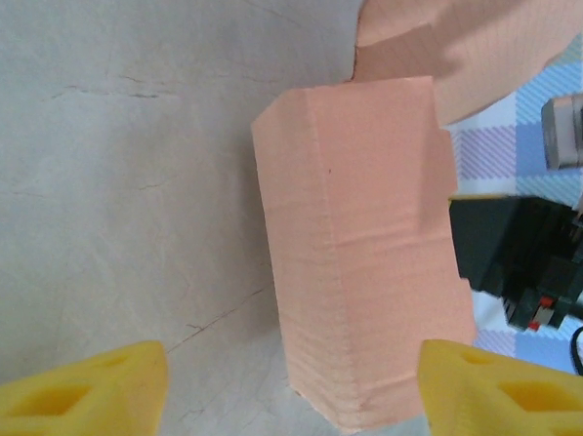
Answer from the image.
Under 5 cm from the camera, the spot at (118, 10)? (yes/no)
no
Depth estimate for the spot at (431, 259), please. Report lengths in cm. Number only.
13.2
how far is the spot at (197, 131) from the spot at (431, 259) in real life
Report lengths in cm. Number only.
9.2
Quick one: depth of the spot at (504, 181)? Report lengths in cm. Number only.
64.8
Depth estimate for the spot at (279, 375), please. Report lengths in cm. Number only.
17.7
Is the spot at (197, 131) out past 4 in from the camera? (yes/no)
yes
